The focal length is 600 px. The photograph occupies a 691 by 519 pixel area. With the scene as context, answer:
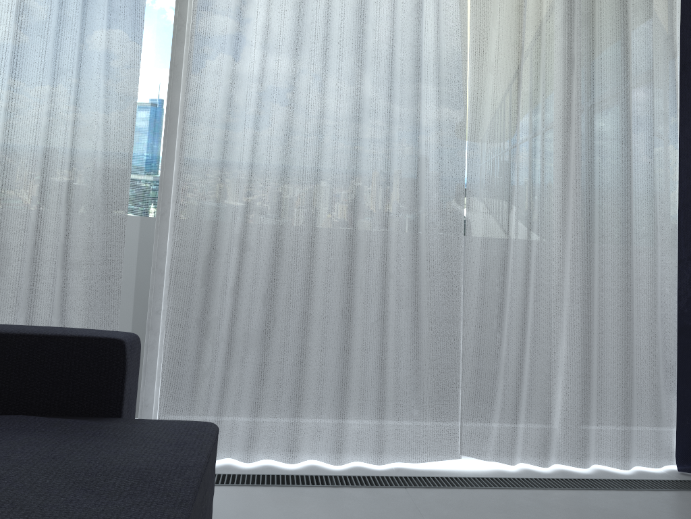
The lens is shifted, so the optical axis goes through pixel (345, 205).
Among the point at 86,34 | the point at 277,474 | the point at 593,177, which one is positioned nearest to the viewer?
the point at 277,474

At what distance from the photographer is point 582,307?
2365 mm

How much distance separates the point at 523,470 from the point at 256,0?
2100mm

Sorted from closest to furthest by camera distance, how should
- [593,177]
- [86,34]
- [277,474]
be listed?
[277,474] → [86,34] → [593,177]

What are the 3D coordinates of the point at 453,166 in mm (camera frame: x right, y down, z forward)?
(428, -158, 2372)

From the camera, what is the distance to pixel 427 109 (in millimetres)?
2415

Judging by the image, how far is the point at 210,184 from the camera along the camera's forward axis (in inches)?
89.0

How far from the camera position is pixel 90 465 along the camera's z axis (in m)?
1.13

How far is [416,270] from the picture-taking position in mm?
2264

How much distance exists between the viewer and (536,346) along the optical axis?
236 centimetres

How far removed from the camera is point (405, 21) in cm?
244

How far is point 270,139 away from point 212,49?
41 cm

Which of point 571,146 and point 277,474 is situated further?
point 571,146

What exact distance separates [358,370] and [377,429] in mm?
220

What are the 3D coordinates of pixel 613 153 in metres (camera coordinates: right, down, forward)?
(1.11, -0.22, 2.46)

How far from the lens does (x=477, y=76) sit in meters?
2.42

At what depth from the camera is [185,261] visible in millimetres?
2221

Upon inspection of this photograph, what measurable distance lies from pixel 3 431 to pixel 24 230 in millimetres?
1120

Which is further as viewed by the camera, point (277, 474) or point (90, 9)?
point (90, 9)

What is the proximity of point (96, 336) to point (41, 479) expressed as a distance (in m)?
0.57

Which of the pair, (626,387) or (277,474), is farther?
(626,387)

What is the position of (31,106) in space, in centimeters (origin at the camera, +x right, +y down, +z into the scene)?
(-120, -38, 227)

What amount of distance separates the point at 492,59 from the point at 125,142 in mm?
1511
